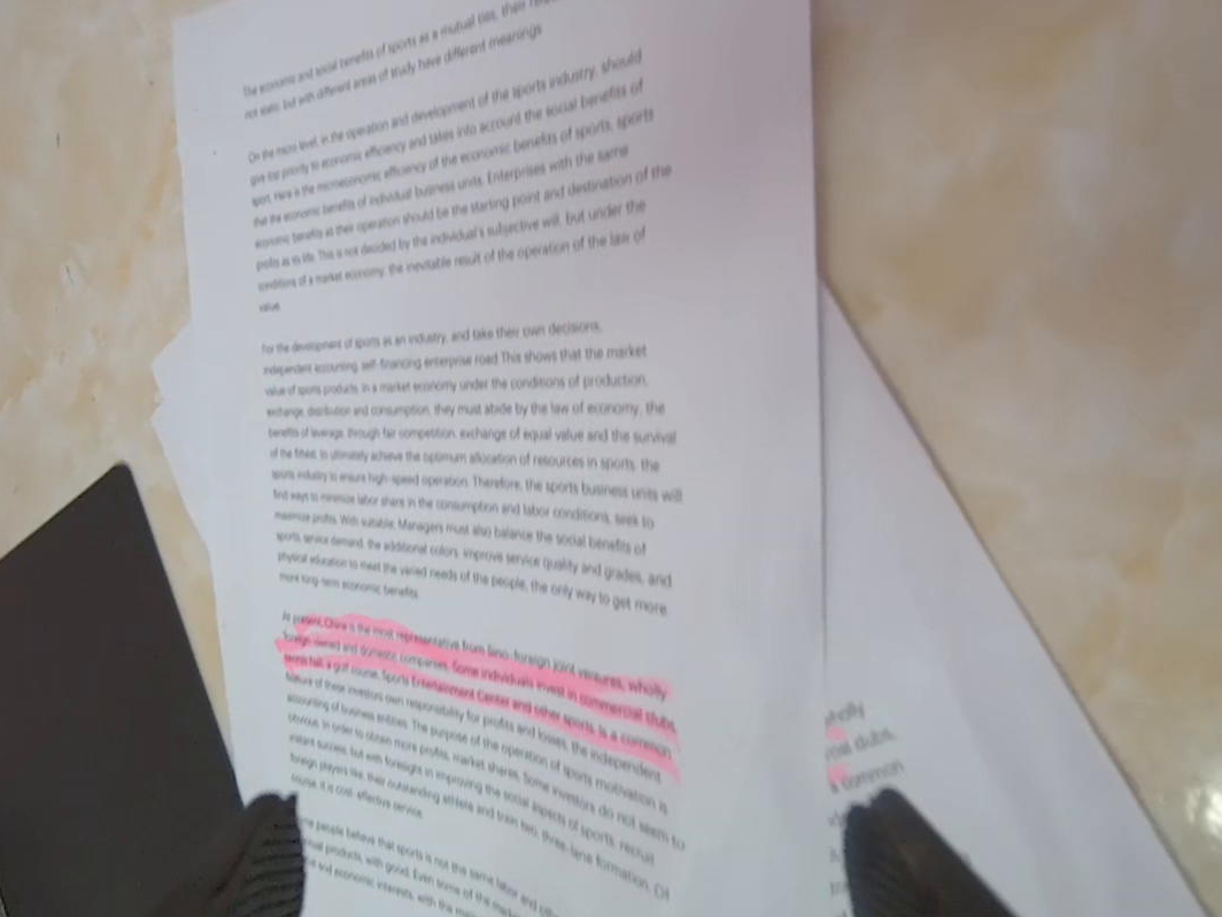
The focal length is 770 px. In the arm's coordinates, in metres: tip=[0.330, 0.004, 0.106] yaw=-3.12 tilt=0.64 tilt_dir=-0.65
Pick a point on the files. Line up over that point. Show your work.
Files: at (487, 421)
Where the gripper would land: (769, 600)
Offset right in the picture ≈ -0.078 m
Offset up in the picture ≈ 0.035 m
Picture right, in the arm's axes = (cos(yaw), sin(yaw)) = (cos(-3.12), sin(-3.12)) = (-1.000, -0.022)
Picture up, in the arm's axes = (-sin(yaw), cos(yaw)) = (0.022, -1.000)
Move = offset right × picture right + offset up × picture up = -0.078 × (-1.000, -0.022) + 0.035 × (0.022, -1.000) = (0.079, -0.033) m
New position = tip + move = (0.330, 0.004) + (0.079, -0.033) = (0.409, -0.029) m
Distance to move = √(0.079² + (-0.033)²) = 0.086 m
Lined up before the move (within 0.02 m)? 0.086 ≥ 0.02, so no
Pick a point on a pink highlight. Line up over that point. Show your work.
Pink highlight: at (487, 696)
Where the gripper would land: (769, 600)
Offset right in the picture ≈ -0.081 m
Offset up in the picture ≈ -0.040 m
Picture right, in the arm's axes = (cos(yaw), sin(yaw)) = (cos(-3.12), sin(-3.12)) = (-1.000, -0.022)
Picture up, in the arm's axes = (-sin(yaw), cos(yaw)) = (0.022, -1.000)
Move = offset right × picture right + offset up × picture up = -0.081 × (-1.000, -0.022) + (-0.040) × (0.022, -1.000) = (0.080, 0.042) m
New position = tip + move = (0.330, 0.004) + (0.080, 0.042) = (0.410, 0.046) m
Distance to move = √(0.080² + 0.042²) = 0.090 m
Lined up before the move (within 0.02 m)? 0.090 ≥ 0.02, so no
